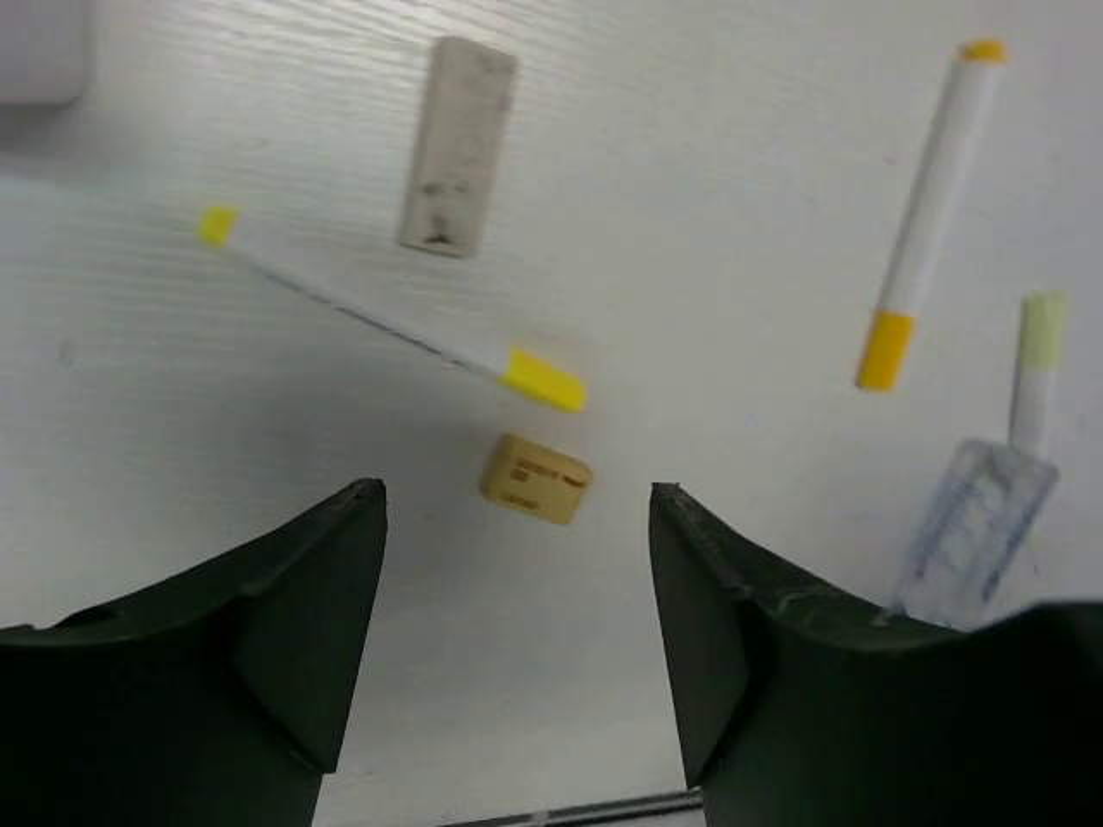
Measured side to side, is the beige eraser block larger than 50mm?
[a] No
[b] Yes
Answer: [a]
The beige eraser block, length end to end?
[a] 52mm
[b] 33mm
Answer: [b]
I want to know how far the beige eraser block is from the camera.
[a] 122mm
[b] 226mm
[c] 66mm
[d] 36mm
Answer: [b]
